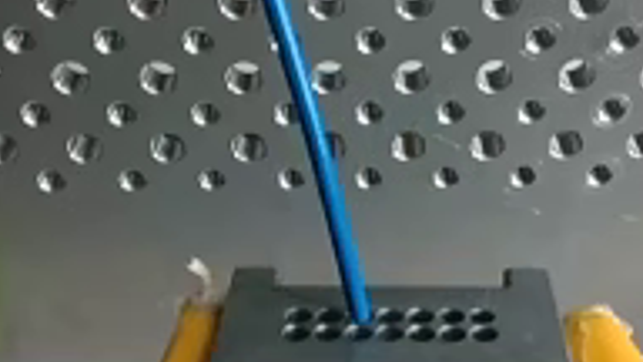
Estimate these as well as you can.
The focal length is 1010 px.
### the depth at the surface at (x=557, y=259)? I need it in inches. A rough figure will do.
Roughly 11 inches.

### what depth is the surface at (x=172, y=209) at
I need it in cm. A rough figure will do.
About 27 centimetres from the camera.

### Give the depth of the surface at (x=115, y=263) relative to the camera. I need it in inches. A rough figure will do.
About 11 inches.

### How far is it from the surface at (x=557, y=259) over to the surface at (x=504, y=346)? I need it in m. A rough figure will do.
0.17 metres or so.

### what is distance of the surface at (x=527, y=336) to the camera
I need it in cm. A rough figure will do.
Somewhere near 12 centimetres.

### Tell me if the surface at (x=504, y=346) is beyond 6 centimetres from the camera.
yes

